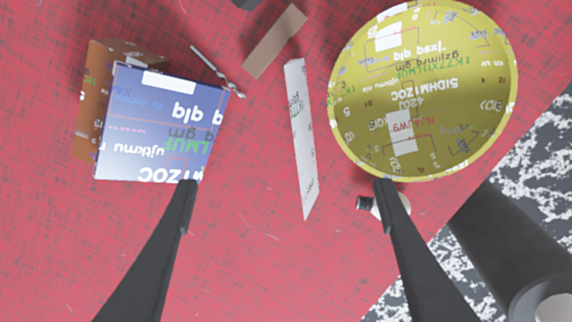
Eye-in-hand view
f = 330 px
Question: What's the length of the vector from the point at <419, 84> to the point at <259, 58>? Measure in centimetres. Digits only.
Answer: 13

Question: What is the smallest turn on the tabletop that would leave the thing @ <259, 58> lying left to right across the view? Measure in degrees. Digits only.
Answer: 48

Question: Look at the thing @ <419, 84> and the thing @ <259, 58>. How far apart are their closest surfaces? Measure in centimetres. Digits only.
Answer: 4

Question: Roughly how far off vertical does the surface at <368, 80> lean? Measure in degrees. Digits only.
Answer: 66

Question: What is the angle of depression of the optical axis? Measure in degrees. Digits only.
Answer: 68

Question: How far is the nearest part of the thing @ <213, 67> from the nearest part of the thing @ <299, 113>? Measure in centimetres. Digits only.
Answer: 4

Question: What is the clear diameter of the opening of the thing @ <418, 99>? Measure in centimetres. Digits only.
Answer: 12

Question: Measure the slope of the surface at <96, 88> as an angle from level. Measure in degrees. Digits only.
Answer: 0

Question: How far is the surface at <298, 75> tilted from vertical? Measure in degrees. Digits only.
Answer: 12

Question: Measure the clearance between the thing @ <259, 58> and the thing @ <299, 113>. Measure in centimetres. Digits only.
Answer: 1

